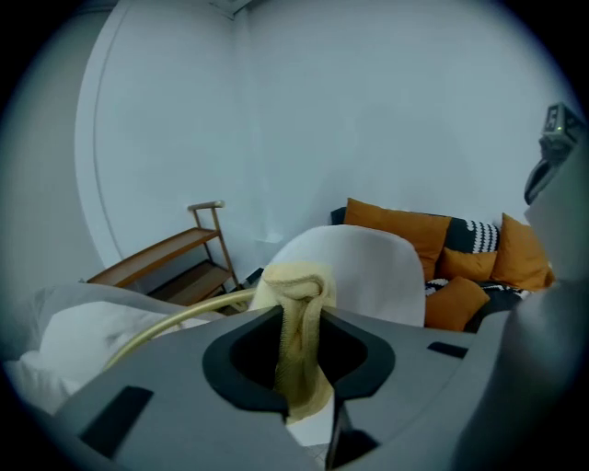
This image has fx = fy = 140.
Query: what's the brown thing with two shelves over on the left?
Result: a wooden shelf cart
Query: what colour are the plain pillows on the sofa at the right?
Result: They're orange-brown.
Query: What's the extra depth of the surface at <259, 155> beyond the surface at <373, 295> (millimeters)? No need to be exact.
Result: 777
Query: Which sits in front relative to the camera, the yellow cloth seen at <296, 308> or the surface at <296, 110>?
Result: yellow cloth seen at <296, 308>
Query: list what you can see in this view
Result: A gripper holding a cloth, a white chair, a two-tier wooden cart, a sofa with cushions, and some white fabric at the left.
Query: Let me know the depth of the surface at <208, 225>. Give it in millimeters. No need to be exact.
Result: 809
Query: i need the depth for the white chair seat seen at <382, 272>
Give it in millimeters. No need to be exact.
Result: 155
